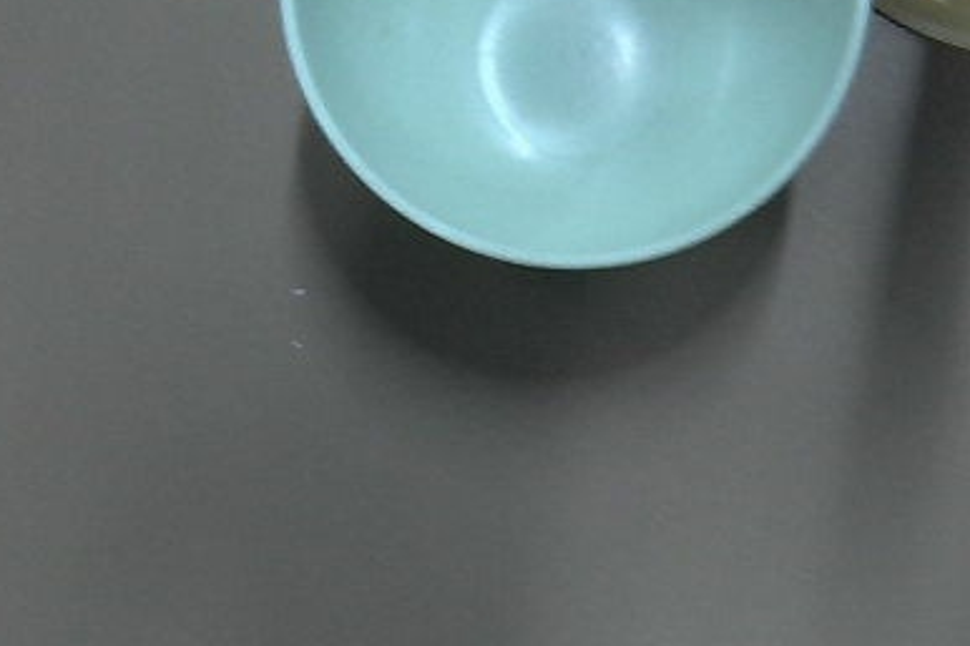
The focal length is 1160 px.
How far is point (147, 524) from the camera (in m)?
0.315
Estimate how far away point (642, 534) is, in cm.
31.6
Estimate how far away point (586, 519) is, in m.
0.316
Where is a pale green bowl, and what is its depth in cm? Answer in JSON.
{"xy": [574, 43], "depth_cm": 31.5}
